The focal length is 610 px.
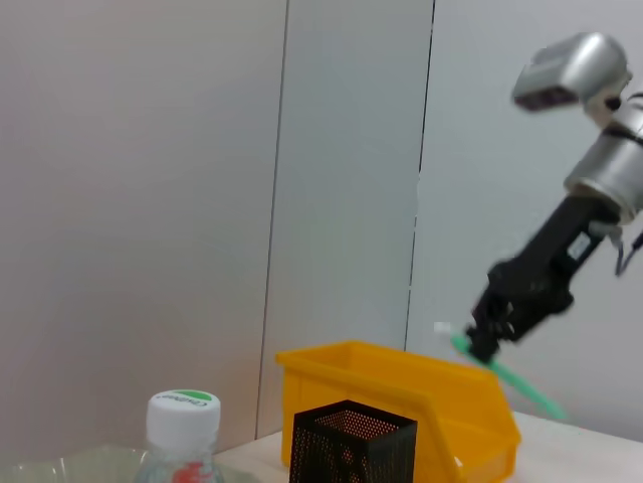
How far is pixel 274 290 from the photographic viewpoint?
729mm

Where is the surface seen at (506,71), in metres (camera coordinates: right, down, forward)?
(0.310, -0.279, 0.997)

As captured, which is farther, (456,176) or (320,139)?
(456,176)

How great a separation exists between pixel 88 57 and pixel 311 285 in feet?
1.33

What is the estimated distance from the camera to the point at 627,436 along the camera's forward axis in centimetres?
90.1

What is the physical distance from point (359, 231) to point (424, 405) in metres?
0.39

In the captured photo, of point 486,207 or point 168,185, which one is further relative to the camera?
point 486,207

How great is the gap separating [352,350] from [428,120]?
491 mm

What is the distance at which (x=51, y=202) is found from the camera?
1.577 feet

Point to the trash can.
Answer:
[402,378]

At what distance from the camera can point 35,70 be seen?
0.46 m

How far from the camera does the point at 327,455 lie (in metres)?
0.46

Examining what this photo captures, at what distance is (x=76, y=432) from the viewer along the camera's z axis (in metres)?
0.52

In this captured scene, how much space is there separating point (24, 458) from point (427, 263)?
0.72m

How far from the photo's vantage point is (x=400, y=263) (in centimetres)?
102.3

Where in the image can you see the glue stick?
(512, 380)

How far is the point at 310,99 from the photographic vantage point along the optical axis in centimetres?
75.6

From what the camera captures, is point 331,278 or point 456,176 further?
point 456,176

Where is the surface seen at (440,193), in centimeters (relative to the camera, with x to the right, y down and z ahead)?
(21.4, -8.6, 104.4)
